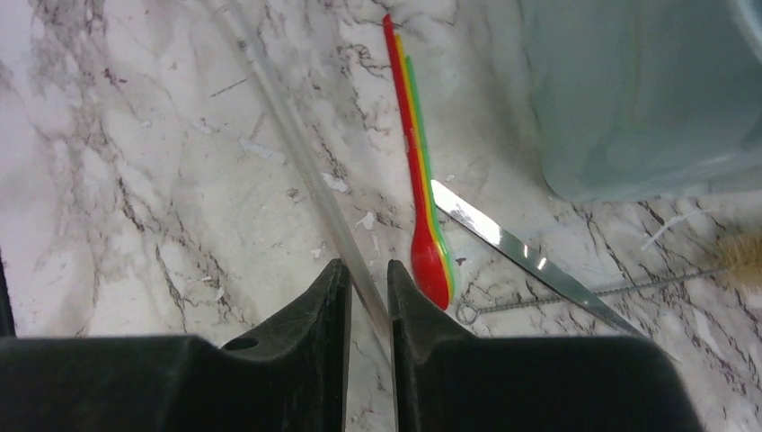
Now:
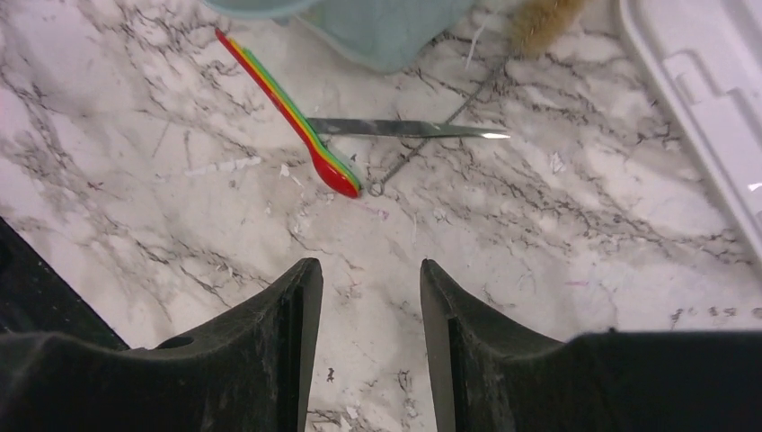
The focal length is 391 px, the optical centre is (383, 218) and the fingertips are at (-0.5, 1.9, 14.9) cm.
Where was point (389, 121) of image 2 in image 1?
[528, 249]
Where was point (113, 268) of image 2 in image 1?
[63, 190]
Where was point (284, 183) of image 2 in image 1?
[358, 234]
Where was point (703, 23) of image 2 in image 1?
out of view
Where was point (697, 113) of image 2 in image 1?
out of view
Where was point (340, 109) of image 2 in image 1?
[477, 196]
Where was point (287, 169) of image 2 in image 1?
[372, 222]
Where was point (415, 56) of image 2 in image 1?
[598, 198]
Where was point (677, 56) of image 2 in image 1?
out of view
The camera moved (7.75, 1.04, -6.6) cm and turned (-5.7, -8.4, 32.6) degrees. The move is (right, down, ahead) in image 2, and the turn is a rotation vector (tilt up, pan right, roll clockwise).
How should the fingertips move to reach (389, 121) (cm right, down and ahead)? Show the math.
In image 1: (528, 249)
Lens distortion: small
Corrected for the turn = (528, 249) rotated by (5.7, 8.4, -32.6) degrees = (578, 107)
Shift in x = 578 - 389 = 189 px
Pixels from centre = 578 - 383 = 195 px
Depth = (focal length · move right - pixels from centre · move ahead) / shift = (391 · 7.75 - 195 · (-6.6)) / 189 = (3030.25 - (-1287)) / 189 = 4317.25 / 189 = 22.8 cm
Right of the camera = (x - centre x) · depth / focal length = (389 - 383) · 22.8 / 391 = 0.3 cm
Down from the camera = (y - centre y) · depth / focal length = (121 - 218) · 22.8 / 391 = -5.7 cm
From the fingertips = (right, down, depth) - fingertips = (0.3, -5.7, 22.8) - (-0.5, 1.9, 14.9) = (0.8, -7.6, 7.9) cm
Between the fingers? no
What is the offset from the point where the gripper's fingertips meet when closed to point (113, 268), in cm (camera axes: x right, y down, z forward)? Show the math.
In image 1: (63, 190)
Lens distortion: small
Corrected for the turn = (63, 190) rotated by (5.7, 8.4, -32.6) degrees = (170, 302)
Shift in x = 170 - 113 = 57 px
Pixels from centre = 170 - 383 = -213 px
Depth = (focal length · move right - pixels from centre · move ahead) / shift = (391 · 7.75 - (-213) · (-6.6)) / 57 = (3030.25 - 1405.8) / 57 = 1624.45 / 57 = 28.5 cm
Right of the camera ≈ -20.0 cm
Down from the camera ≈ 3.7 cm
From the fingertips = (right, down, depth) - fingertips = (-20.0, 3.7, 28.5) - (-0.5, 1.9, 14.9) = (-19.5, 1.8, 13.6) cm
Between the fingers? no
